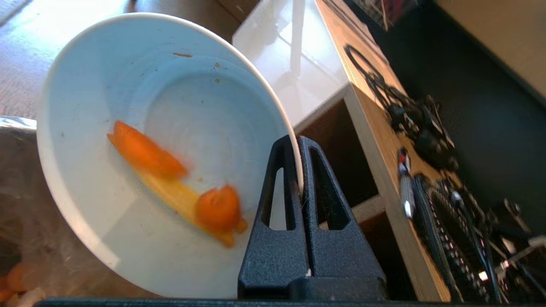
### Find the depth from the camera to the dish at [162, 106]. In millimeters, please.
155 mm

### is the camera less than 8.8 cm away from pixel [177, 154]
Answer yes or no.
no

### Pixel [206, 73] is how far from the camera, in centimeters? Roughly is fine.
14 cm

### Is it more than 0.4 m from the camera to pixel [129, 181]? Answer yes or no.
no

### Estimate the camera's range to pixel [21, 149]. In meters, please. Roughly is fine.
0.19 m

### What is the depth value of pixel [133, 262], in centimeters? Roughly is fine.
14 cm

